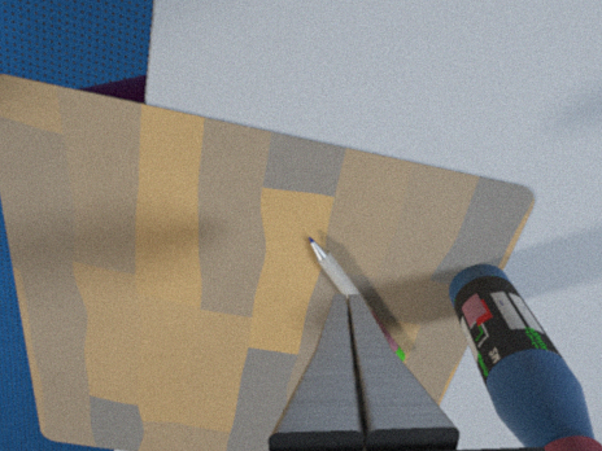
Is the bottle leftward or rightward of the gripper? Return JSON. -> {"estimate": "right"}
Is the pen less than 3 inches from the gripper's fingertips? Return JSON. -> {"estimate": false}
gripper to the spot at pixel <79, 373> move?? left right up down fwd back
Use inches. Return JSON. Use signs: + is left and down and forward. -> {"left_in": 8.5, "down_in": 6.0, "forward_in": 4.5}
